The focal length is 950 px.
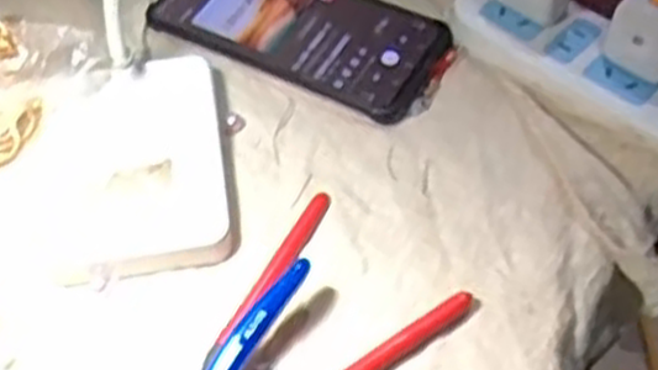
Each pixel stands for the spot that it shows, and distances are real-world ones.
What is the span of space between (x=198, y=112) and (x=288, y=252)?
0.084 m

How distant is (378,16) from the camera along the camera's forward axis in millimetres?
529

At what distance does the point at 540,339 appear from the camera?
16.59 inches

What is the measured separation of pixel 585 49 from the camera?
0.492 meters

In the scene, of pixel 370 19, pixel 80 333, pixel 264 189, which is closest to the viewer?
pixel 80 333

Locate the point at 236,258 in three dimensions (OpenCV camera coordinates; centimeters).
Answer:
(-4.4, 3.5, 44.6)

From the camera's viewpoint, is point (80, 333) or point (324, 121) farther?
point (324, 121)

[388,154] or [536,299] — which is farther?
[388,154]

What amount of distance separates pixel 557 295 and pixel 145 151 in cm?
20.5

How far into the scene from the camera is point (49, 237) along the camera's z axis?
44.7 cm

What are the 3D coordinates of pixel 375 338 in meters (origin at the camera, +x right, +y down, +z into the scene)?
(0.021, 0.068, 0.425)

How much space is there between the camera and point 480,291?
436mm

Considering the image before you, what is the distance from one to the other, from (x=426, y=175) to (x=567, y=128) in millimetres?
77

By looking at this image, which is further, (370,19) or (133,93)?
(370,19)

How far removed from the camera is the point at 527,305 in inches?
16.96

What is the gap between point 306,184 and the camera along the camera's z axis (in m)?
0.473

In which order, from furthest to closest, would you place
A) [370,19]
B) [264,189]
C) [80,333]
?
1. [370,19]
2. [264,189]
3. [80,333]

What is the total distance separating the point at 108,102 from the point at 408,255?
17.0cm

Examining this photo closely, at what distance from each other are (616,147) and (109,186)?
0.250 metres

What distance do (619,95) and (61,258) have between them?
0.926 ft

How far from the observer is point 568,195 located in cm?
45.9

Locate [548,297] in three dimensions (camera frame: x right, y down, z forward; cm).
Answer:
(9.9, 5.1, 43.2)

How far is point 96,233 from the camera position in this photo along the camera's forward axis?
446 millimetres
